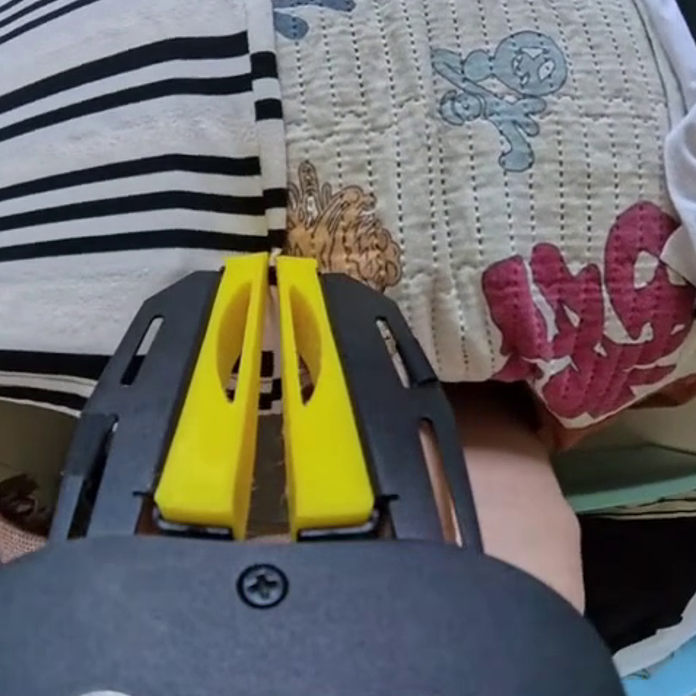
**Question:** What's the spatial distance between the point at (x=409, y=53) and the point at (x=129, y=277)? Use cm. Answer in JSON.
**Answer:** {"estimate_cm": 21.0}

**Question:** How far from the camera would you say the point at (x=400, y=151) is? Use cm. Answer in JSON.
**Answer:** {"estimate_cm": 20.7}

**Question:** For this image, determine the depth of the point at (x=294, y=99). Use cm. Answer in JSON.
**Answer:** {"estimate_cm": 20.2}

**Question:** How far are the point at (x=45, y=28) and the point at (x=294, y=99) from each other? Use cm. Answer in JSON.
**Answer:** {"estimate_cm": 21.8}

**Question:** How far is it from the point at (x=377, y=206) over to the point at (x=400, y=151)? Use cm. Answer in JSON.
**Answer:** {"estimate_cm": 3.4}

**Question:** Report the depth value at the point at (x=537, y=267). Use cm. Answer in JSON.
**Answer:** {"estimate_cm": 22.0}

